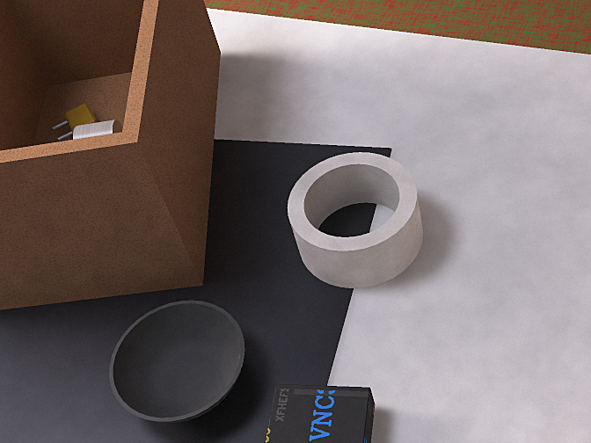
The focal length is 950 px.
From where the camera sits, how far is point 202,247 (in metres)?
0.80

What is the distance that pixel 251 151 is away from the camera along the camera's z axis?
34.60 inches

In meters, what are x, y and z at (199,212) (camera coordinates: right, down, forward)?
(-0.082, -0.008, 0.808)

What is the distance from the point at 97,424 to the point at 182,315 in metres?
0.10

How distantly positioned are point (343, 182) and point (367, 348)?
0.15 metres

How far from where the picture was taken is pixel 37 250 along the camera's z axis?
752 mm

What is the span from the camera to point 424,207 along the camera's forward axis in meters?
0.80

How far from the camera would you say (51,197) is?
705 mm

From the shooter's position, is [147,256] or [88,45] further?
[88,45]

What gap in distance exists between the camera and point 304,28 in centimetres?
98.2

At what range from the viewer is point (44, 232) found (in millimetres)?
736

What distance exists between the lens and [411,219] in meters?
0.73

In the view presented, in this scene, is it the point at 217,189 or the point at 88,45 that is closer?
the point at 217,189

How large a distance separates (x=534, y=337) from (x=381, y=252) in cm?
12.7

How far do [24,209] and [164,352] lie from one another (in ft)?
0.51

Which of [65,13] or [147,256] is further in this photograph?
[65,13]

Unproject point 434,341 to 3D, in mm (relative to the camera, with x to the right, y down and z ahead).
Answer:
(103, 89, 712)
